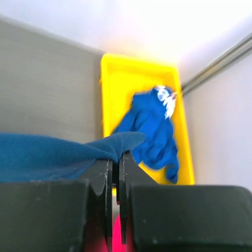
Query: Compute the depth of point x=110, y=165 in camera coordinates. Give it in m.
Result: 0.102
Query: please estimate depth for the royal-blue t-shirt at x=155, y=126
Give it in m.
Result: 0.557
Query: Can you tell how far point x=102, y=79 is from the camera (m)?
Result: 0.548
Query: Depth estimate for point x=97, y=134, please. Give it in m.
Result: 0.560
